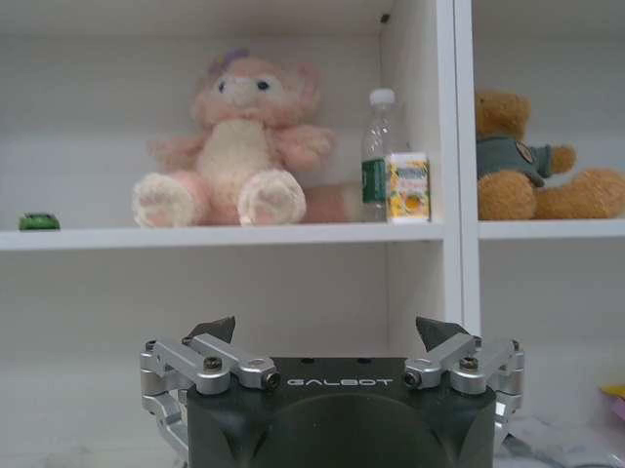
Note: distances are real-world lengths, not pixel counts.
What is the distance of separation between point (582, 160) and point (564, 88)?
12.9cm

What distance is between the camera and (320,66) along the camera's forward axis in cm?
63.2

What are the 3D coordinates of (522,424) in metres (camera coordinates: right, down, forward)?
(0.351, 0.307, 0.619)

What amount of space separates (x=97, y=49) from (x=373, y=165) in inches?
19.22

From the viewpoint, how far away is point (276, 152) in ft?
1.684

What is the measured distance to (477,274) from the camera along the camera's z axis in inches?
15.76

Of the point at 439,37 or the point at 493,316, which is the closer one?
the point at 439,37

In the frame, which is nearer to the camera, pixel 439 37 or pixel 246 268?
pixel 439 37

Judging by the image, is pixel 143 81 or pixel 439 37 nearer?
pixel 439 37

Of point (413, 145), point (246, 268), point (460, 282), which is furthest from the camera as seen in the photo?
point (246, 268)

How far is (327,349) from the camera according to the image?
24.81 inches

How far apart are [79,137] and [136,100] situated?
0.108 m

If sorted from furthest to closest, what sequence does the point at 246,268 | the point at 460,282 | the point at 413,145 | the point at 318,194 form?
the point at 246,268
the point at 318,194
the point at 413,145
the point at 460,282

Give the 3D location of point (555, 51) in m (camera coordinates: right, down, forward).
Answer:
(0.425, -0.322, 0.653)

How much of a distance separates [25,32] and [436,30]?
0.617 m

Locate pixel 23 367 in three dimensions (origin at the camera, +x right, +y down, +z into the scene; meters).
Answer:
(-0.452, 0.207, 0.601)

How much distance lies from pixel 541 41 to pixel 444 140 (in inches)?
16.96

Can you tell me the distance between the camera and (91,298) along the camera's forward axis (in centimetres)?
60.7

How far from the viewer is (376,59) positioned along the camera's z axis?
2.096ft

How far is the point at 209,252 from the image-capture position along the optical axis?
619 millimetres

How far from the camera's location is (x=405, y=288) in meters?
0.532

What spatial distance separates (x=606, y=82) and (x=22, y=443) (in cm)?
114.1

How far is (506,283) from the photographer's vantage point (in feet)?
2.126
